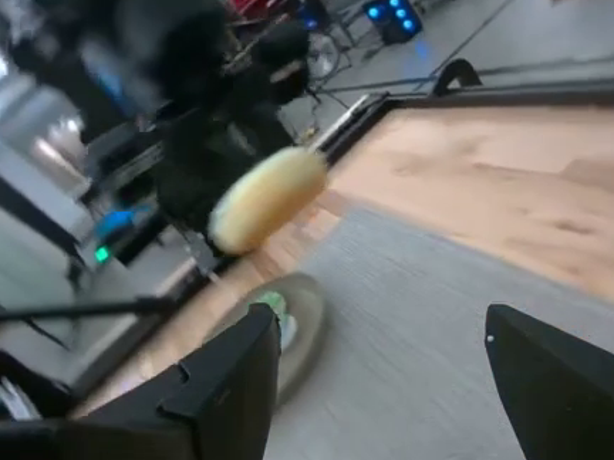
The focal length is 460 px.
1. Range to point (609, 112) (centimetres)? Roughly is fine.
It's about 41 cm away.
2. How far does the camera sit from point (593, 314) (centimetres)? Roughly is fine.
28 cm from the camera.
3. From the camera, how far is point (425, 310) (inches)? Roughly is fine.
It's roughly 15 in from the lens.
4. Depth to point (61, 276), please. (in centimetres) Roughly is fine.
450 cm from the camera.
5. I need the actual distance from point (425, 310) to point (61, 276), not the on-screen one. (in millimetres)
I'd say 4780 mm.
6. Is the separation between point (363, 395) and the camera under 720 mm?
Yes
